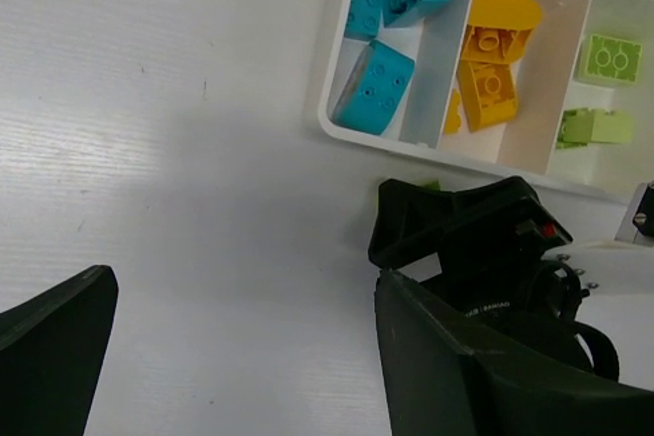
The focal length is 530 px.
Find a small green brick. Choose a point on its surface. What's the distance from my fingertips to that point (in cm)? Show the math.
Where the fingertips would meet: pixel (236, 280), depth ≈ 14.9 cm
Small green brick: pixel (610, 62), depth ≈ 40.9 cm
Ahead = object depth - fingertip depth = 40.9 - 14.9 = 26.0 cm
Right of the fingertips ≈ 28.4 cm
Down from the fingertips ≈ -14.2 cm
Total distance = √(ahead² + right² + down²) = √(26.0² + 28.4² + (-14.2)²) = 41.0 cm
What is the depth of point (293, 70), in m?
0.388
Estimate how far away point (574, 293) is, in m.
0.295
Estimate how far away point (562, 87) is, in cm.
36.1
